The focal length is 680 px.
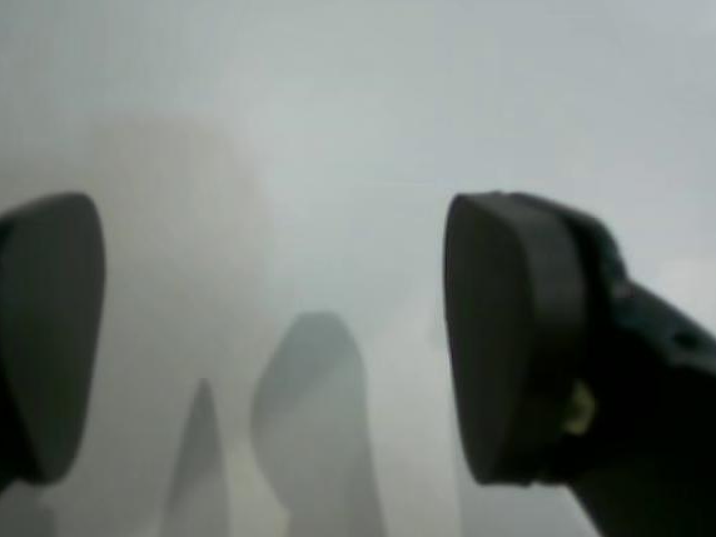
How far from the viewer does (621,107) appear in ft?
0.583

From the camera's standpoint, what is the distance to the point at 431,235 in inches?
6.75

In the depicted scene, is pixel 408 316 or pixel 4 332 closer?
pixel 4 332

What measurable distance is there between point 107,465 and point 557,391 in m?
0.120

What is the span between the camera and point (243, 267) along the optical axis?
0.172 meters

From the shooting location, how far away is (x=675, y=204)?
6.71 inches

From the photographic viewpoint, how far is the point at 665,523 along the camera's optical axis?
0.252 ft

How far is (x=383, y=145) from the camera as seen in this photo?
0.178 metres

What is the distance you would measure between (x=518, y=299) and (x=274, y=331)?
0.092 metres

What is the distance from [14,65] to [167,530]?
138 millimetres

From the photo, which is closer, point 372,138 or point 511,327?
point 511,327

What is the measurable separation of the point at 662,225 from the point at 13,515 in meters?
0.172

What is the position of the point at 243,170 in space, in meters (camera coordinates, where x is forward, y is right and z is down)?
(0.178, -0.031, -0.026)

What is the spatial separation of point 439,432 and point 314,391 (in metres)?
0.031

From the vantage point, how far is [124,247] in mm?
175

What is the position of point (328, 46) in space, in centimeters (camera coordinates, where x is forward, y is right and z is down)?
(18.6, -0.9, -6.0)

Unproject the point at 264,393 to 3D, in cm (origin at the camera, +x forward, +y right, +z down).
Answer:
(16.3, -2.3, 3.0)

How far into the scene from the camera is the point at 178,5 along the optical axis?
7.58 inches

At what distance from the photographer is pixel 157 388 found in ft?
0.541

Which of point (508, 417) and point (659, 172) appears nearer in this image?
point (508, 417)
